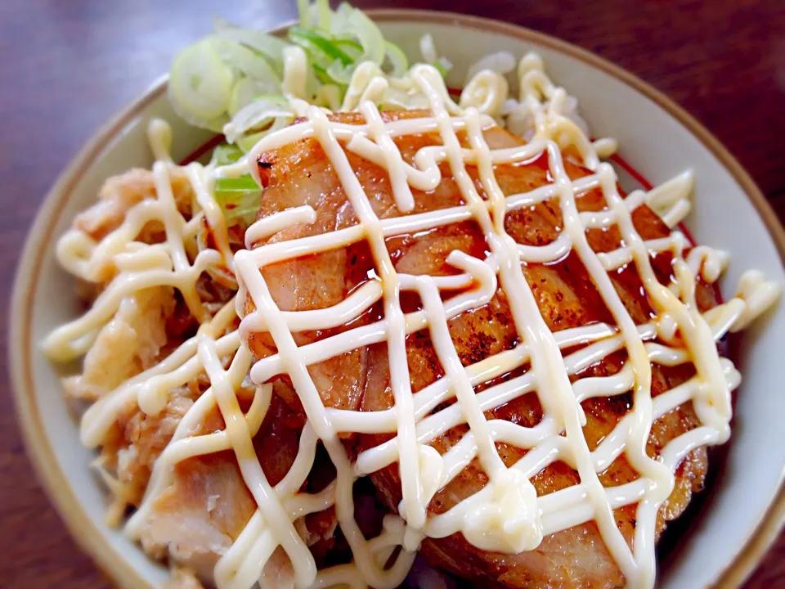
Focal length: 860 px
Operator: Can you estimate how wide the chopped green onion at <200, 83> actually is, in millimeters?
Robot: Close to 16 millimeters.
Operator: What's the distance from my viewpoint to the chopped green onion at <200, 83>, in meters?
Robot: Close to 0.166 meters.
